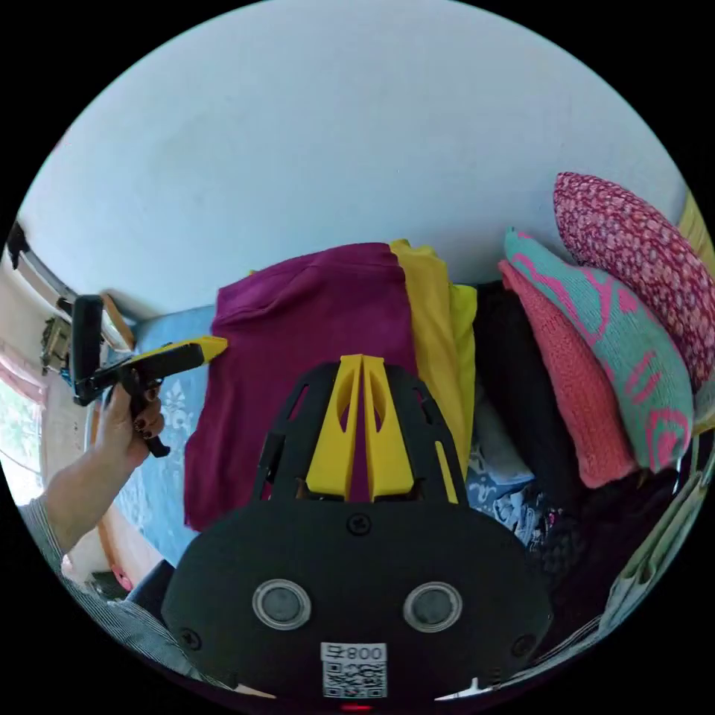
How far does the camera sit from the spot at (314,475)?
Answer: 61 millimeters
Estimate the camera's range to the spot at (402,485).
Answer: 60 millimeters
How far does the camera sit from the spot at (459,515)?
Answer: 45 millimeters
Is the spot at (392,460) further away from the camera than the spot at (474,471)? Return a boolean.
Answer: False
